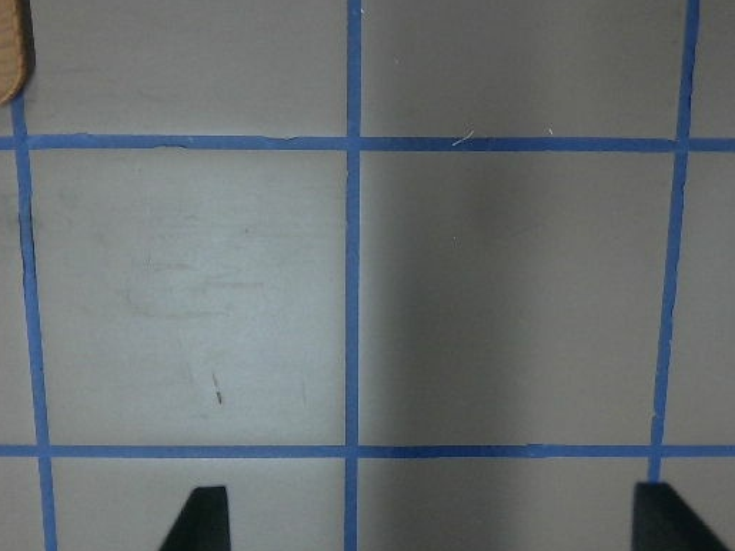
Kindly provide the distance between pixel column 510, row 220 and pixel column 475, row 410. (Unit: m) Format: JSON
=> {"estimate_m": 0.150}
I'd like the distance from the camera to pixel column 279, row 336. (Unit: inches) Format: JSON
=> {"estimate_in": 19.9}
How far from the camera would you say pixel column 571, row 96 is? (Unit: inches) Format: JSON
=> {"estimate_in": 18.6}
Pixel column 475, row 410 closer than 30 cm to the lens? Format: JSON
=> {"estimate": false}
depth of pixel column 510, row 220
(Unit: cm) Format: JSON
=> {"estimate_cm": 48.8}
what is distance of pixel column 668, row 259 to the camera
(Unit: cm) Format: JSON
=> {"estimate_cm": 49.3}
